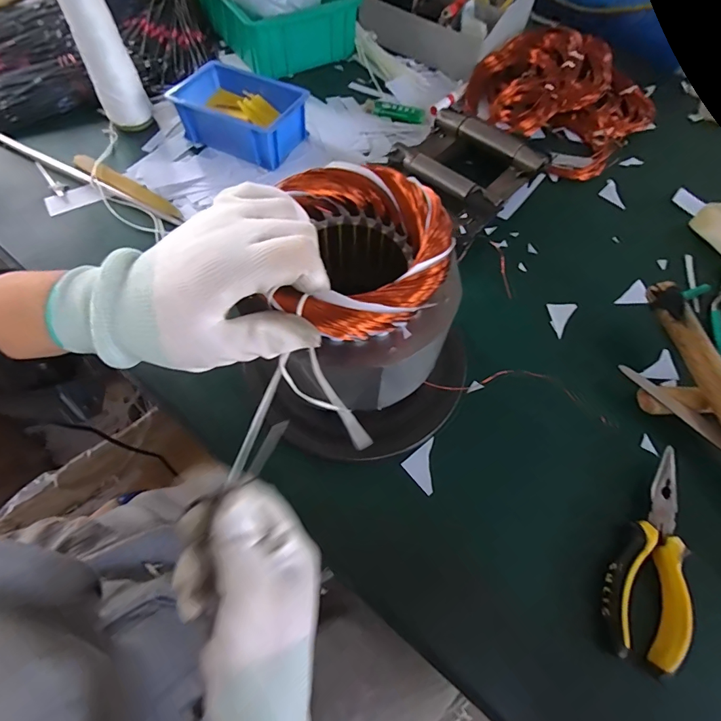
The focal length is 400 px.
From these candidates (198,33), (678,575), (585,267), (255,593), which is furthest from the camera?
(198,33)

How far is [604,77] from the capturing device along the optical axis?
1.808ft

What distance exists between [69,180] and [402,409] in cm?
48.4

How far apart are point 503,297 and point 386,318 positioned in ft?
0.77

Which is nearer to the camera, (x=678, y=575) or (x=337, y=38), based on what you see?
(x=678, y=575)

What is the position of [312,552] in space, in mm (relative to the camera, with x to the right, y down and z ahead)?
(-30, 121, 254)

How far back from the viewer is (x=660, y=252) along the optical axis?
465 mm

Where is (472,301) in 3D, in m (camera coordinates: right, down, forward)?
(0.115, -0.061, 0.415)

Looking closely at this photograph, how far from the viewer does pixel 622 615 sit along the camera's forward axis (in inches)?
10.76

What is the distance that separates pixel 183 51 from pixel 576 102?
575mm

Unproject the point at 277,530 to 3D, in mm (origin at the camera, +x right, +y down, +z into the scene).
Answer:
(-51, 104, 247)

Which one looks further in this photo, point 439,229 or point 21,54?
point 21,54

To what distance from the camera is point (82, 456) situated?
634 mm

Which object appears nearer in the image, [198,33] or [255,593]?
[255,593]

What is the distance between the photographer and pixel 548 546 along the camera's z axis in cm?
32.2

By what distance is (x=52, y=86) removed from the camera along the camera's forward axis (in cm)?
53.2

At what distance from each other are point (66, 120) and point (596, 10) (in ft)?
2.78

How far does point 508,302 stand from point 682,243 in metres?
0.24

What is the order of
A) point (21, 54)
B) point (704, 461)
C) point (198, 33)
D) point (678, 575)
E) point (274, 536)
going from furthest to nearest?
point (198, 33) > point (21, 54) > point (704, 461) > point (678, 575) > point (274, 536)

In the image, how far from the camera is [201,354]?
0.719 feet

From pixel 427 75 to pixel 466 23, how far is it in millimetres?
78

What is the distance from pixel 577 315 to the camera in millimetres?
411

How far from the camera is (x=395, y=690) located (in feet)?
1.38
